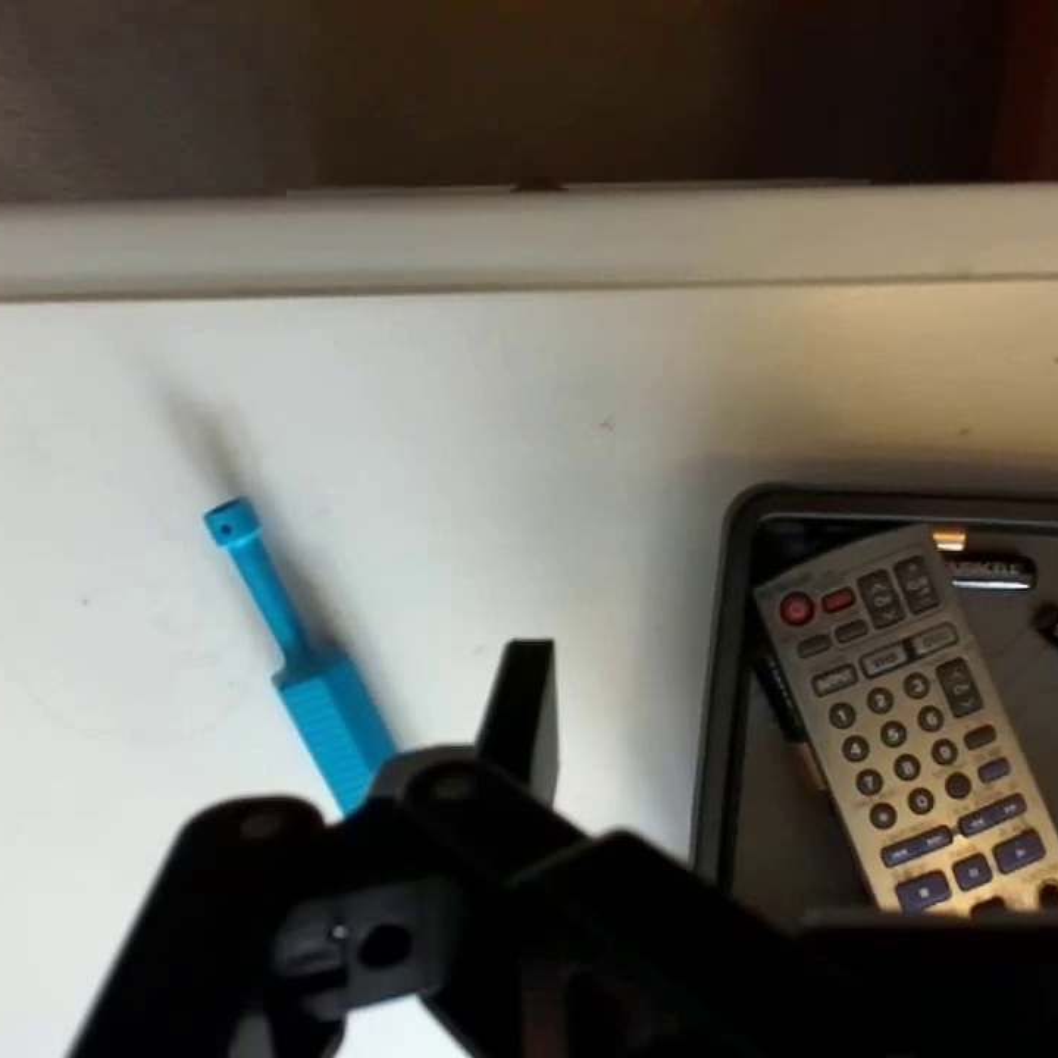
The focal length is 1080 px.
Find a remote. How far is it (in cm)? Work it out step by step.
Position in the image: (929, 781)
Edge pixels: (826, 784), (1002, 711)
Apparent span = sqrt((1002 - 826)^2 + (784 - 711)^2) = 191 px
Physical span: about 4.8 cm
Depth = focal length * physical span / apparent span = 1080 * 4.8 / 191 = 27.1 cm
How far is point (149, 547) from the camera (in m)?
0.298
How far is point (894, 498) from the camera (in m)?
0.262
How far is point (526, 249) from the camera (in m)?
0.278
